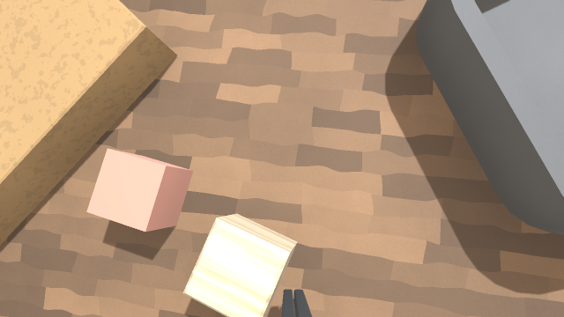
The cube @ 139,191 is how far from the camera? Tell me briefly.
Depth: 14 cm.
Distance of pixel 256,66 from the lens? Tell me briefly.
Roughly 17 cm.
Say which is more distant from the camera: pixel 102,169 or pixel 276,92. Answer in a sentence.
Pixel 276,92 is the more distant one.
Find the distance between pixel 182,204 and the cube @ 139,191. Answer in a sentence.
The distance is about 3 cm.
